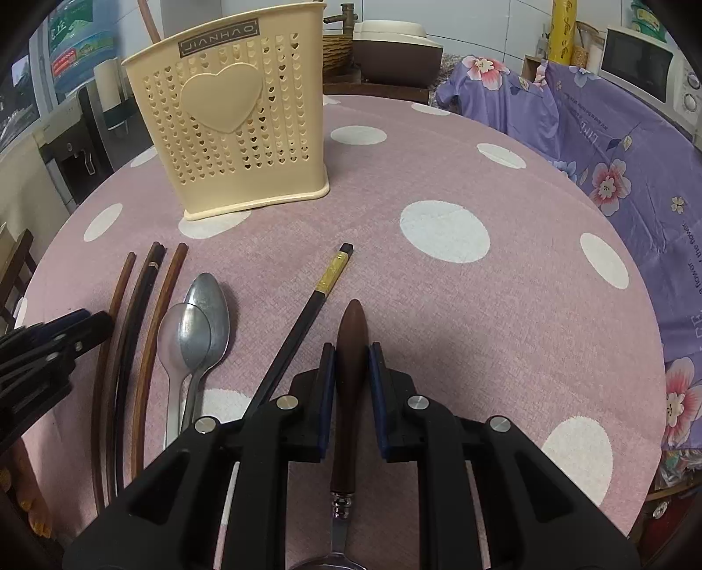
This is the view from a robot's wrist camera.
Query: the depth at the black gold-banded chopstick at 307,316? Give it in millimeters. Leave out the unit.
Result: 141
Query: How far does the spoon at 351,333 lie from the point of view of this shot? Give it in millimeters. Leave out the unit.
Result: 125
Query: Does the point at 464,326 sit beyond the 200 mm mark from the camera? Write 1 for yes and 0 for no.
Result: 0
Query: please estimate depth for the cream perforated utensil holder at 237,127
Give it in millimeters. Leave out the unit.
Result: 151
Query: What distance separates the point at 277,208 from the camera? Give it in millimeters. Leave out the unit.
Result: 207
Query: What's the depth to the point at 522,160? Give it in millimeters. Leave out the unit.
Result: 282
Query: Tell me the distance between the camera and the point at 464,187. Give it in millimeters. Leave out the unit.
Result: 225
